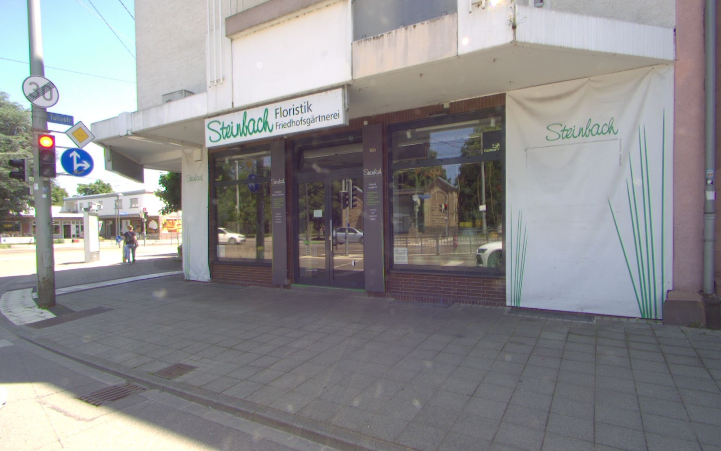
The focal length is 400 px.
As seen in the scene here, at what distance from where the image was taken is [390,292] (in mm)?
7366

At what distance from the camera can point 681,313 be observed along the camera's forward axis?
16.5 feet

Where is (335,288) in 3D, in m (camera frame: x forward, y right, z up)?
(7.93, -0.49, -1.22)

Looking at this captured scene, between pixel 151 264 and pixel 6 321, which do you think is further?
pixel 151 264

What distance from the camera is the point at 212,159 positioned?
389 inches

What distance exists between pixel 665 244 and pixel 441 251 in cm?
324

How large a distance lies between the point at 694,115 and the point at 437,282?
162 inches

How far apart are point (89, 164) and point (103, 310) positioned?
10.3 ft

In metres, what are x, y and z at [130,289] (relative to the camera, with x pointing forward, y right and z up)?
(9.45, -5.49, -1.48)

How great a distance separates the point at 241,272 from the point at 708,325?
839cm

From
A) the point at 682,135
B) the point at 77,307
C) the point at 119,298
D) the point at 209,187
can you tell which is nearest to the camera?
the point at 682,135

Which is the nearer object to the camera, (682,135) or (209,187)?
(682,135)

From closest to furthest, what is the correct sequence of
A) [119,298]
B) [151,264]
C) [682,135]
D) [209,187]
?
[682,135] < [119,298] < [209,187] < [151,264]

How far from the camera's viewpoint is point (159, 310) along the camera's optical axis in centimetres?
717

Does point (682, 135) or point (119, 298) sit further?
point (119, 298)

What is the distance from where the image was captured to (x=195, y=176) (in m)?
10.0

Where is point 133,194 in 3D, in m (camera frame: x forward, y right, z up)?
(58.95, -33.60, 4.48)

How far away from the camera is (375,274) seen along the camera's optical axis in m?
7.33

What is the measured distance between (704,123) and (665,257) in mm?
1698

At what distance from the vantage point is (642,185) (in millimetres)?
5419

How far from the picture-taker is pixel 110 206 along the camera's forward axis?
62264 mm

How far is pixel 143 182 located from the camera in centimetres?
1247

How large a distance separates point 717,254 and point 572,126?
2372 millimetres
